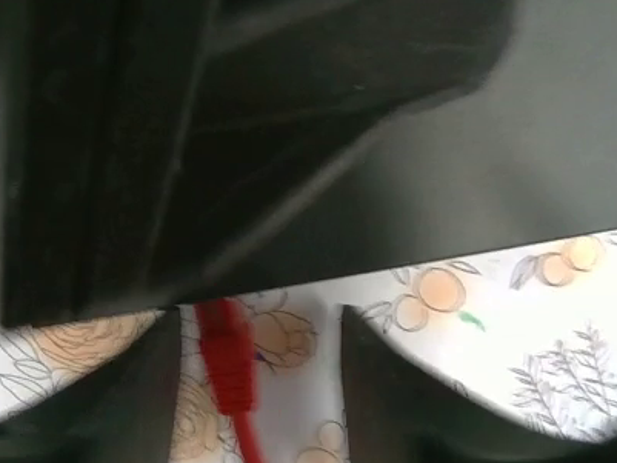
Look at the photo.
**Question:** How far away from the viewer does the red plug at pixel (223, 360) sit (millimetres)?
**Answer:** About 153 millimetres.

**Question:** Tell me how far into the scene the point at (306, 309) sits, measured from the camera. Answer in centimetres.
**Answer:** About 16.3 centimetres.

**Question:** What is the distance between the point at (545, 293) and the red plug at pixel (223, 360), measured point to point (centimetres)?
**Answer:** About 8.4 centimetres.

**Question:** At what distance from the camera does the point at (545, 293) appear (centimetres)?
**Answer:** About 15.8 centimetres.

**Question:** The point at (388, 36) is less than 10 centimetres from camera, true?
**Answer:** Yes.

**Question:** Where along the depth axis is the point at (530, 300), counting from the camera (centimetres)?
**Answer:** About 15.8 centimetres.

